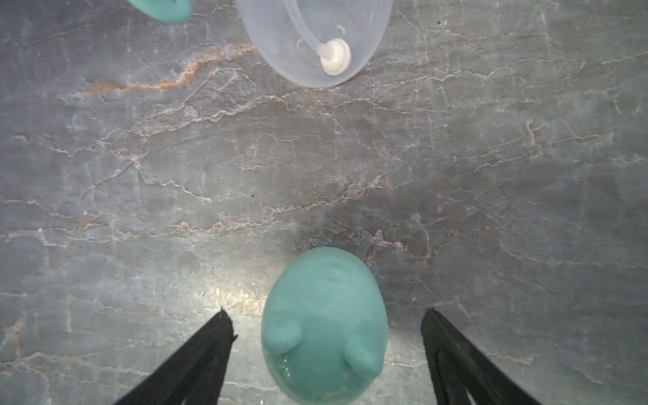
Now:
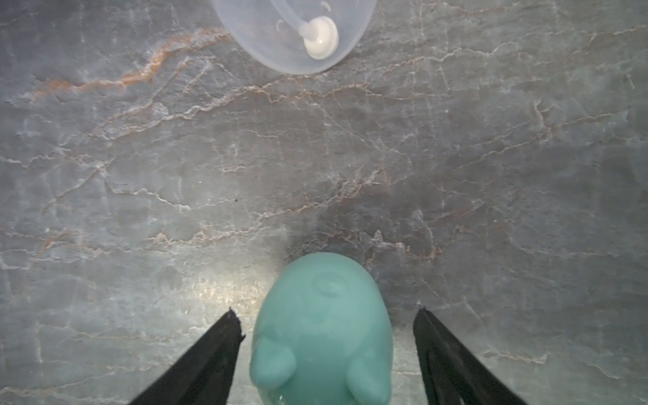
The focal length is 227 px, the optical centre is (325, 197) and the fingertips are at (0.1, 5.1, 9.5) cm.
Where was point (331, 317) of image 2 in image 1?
[333, 302]
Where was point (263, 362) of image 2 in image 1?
[273, 331]
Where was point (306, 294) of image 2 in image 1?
[312, 278]
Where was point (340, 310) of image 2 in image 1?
[342, 296]
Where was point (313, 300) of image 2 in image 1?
[318, 284]
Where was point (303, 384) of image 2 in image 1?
[306, 355]
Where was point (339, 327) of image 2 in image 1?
[340, 311]
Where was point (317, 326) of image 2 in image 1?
[320, 308]
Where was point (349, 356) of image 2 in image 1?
[348, 334]
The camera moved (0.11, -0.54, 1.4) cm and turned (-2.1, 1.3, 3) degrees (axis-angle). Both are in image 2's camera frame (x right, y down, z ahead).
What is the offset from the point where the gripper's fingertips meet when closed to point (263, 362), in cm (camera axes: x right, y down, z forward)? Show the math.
Same point in image 1: (273, 331)
Lens distortion: small
With the camera's turn undone = (273, 331) rotated by (2.1, -1.3, -3) degrees = (275, 323)
Shift in y = 323 - 362 = -39 px
Pixels from centre = 323 - 197 = 126 px
Depth = (focal length * move down - pixels from centre * move ahead) / shift = (227 * (-0.54) - 126 * 1.4) / (-39) = (-122.58 - 176.4) / (-39) = -298.98 / (-39) = 7.7 cm
Right of the camera ≈ -2.1 cm
Down from the camera ≈ 5.2 cm
From the fingertips = (right, down, depth) - fingertips = (-2.1, 5.2, 7.7) - (0.1, 5.1, 9.5) = (-2.2, 0.1, -1.8) cm
Between the fingers? maybe
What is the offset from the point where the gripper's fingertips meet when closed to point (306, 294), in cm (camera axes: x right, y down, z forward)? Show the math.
Same point in image 1: (312, 278)
Lens distortion: small
With the camera's turn undone = (312, 278) rotated by (2.1, -1.3, -3) degrees = (311, 270)
Shift in y = 270 - 294 = -24 px
Pixels from centre = 270 - 197 = 73 px
Depth = (focal length * move down - pixels from centre * move ahead) / shift = (227 * (-0.54) - 73 * 1.4) / (-24) = (-122.58 - 102.2) / (-24) = -224.78 / (-24) = 9.4 cm
Right of the camera ≈ -0.8 cm
Down from the camera ≈ 3.8 cm
From the fingertips = (right, down, depth) - fingertips = (-0.8, 3.8, 9.4) - (0.1, 5.1, 9.5) = (-0.9, -1.3, -0.1) cm
Between the fingers? maybe
